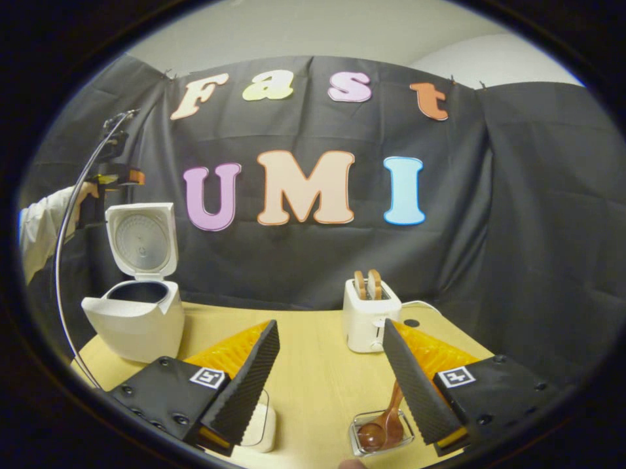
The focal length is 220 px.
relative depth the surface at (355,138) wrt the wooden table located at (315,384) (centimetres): 40.3
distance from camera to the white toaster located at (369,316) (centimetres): 42.9
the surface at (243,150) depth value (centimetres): 73.8
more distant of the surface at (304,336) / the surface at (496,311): surface at (496,311)
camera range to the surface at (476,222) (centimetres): 73.3
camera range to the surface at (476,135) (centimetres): 71.5
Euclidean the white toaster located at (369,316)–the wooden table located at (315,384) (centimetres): 22.1
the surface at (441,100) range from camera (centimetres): 73.1
